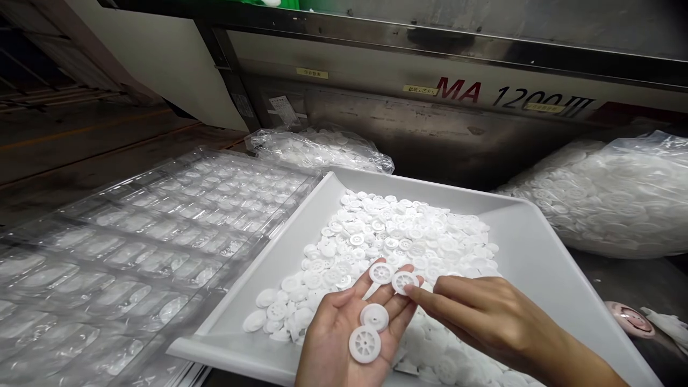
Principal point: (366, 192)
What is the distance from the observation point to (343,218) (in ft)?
1.24

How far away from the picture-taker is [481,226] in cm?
40.0

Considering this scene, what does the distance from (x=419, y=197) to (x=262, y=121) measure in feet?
1.77

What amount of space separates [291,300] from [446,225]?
33.1 centimetres

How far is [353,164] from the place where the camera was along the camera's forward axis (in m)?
0.41

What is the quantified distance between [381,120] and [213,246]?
49.6cm

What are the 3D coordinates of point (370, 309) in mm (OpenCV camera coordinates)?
(4, 151, 168)

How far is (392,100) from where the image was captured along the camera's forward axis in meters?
0.41

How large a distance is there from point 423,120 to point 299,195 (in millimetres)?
389

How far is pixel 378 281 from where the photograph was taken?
0.19m

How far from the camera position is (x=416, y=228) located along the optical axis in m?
0.35

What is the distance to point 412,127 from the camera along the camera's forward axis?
0.46m

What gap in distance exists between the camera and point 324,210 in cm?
37.4

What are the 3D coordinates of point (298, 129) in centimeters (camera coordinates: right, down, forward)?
(-19.3, -24.1, 49.1)

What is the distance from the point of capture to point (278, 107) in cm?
46.4

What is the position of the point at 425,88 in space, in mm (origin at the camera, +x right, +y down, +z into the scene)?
(131, -303, 379)

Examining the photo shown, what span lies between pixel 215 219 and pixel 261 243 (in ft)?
0.38

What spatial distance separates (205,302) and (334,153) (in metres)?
0.38
